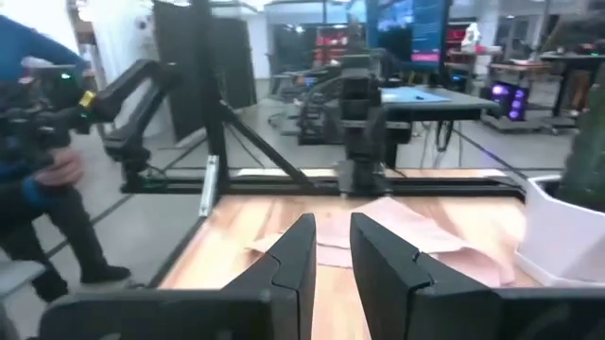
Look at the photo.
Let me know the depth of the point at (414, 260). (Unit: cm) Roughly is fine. 7
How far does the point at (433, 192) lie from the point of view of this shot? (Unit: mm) 770
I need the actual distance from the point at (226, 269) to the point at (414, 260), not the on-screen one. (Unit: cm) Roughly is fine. 51
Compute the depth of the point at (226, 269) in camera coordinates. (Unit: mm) 534
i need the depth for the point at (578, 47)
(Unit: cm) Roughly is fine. 416
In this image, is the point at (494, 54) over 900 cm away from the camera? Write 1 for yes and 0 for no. 0
